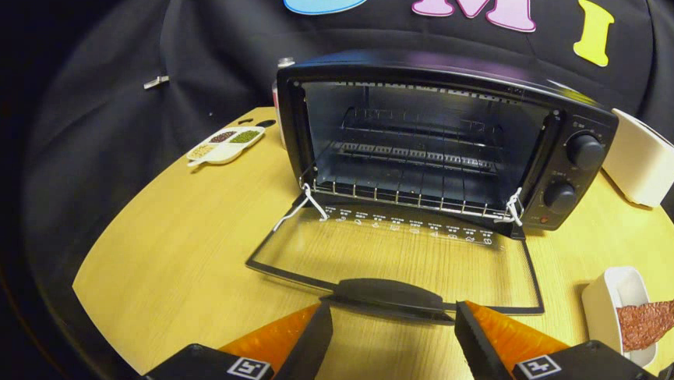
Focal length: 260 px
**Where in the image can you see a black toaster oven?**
(433, 140)

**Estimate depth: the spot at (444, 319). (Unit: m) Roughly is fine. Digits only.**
0.18

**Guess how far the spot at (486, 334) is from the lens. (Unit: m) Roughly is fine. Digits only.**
0.08

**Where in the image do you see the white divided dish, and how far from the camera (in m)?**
(227, 144), 0.52 m

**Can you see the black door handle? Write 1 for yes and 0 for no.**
1

